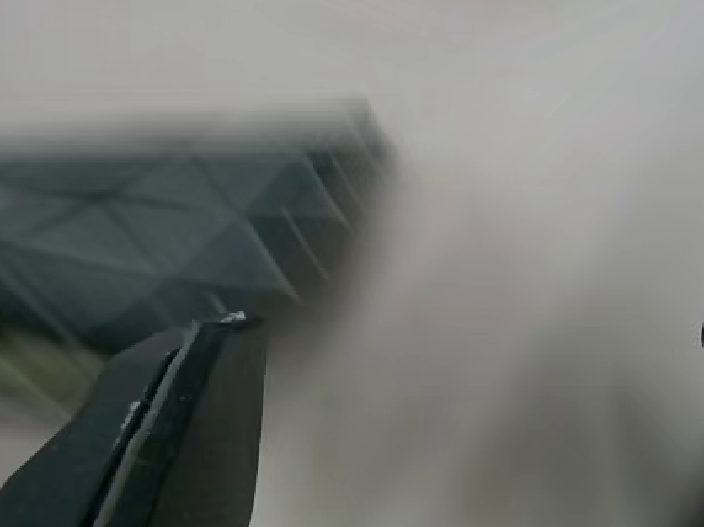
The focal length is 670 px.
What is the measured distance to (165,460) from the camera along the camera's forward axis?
6.3 cm

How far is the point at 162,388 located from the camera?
7.1 centimetres

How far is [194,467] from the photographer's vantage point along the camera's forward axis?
0.067 metres

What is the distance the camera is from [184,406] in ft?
0.224

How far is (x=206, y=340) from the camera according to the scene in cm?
8.0
